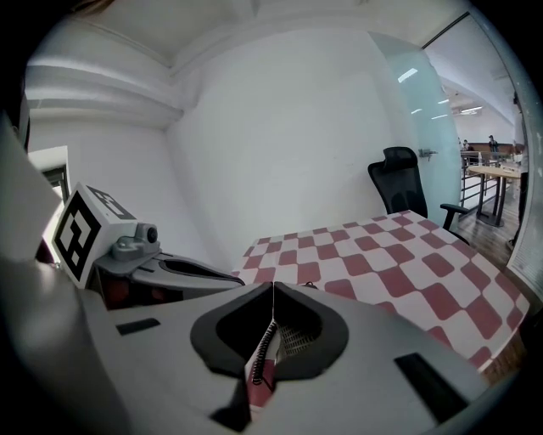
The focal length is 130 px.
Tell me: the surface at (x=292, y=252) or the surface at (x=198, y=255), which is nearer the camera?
The surface at (x=292, y=252)
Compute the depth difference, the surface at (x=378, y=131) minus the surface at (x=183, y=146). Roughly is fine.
Approximately -292 mm
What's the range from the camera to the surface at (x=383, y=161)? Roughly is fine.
Approximately 770 mm
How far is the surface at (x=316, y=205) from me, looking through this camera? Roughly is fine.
Approximately 1077 mm
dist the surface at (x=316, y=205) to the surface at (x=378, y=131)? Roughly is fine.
Approximately 864 mm
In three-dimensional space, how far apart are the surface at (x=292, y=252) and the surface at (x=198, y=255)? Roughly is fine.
Approximately 1261 mm
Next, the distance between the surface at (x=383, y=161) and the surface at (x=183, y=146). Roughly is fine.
Approximately 1829 mm
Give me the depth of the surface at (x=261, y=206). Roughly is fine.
Approximately 1163 mm
